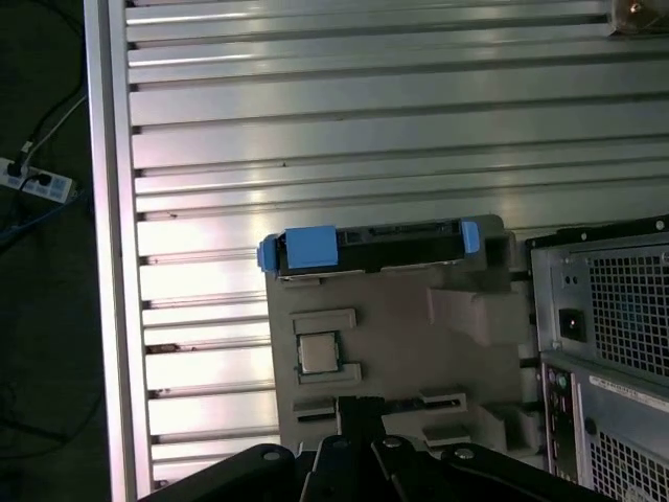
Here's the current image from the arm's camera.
What distance is the disk located at [365, 240] from the camera at?
A: 221.3 cm
B: 102.8 cm
C: 47.7 cm
D: 22.2 cm
D
Is the grey holder located at [397, 334] nearer to the camera than the blue carrier located at [309, 248], or the other way round?
A: the blue carrier
B: the grey holder
A
From this vantage point, how far off is the processor chip located at [318, 354]?
A: 16.9 cm
B: 35.5 cm
B
What's the distance from my viewpoint to the computer case located at [606, 344]?
A: 29.9 cm
B: 176.1 cm
C: 53.9 cm
D: 97.5 cm
A
does the camera sit more than 50 cm from the slatted table located at [314, 106]
A: No
B: Yes
A
What's the distance between the disk located at [365, 240] and the slatted table located at [314, 106]?
A: 10.0 cm
B: 91.3 cm
C: 21.0 cm
D: 43.8 cm
C
If I drew a straight line from the computer case located at [606, 344] to the processor chip located at [318, 354], how long would it be?
A: 12.0 cm
B: 22.0 cm
B
Estimate depth: the point at [365, 305].
A: 171.6 cm
B: 102.6 cm
C: 61.3 cm
D: 36.6 cm
D
